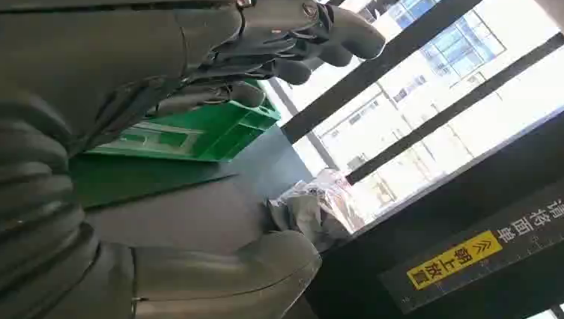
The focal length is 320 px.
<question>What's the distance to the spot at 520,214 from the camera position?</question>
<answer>Approximately 0.329 m</answer>
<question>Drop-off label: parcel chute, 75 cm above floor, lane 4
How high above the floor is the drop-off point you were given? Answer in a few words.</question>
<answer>75 cm above the floor</answer>
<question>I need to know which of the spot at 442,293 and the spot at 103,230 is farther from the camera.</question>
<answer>The spot at 442,293</answer>
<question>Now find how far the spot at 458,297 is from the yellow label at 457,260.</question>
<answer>Approximately 0.044 m</answer>
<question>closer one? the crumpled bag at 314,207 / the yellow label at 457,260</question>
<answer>The yellow label</answer>
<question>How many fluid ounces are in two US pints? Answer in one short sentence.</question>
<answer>Two US pints equal 32 US fluid ounces.</answer>
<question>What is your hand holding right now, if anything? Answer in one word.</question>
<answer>Nothing</answer>
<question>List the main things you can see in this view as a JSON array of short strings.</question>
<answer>["black robotic hand", "green plastic crate", "crumpled grey and clear package", "dark sign with Chinese text and a yellow label", "window with dark bars"]</answer>
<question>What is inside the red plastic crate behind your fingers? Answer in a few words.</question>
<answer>The crate is green, not red.</answer>
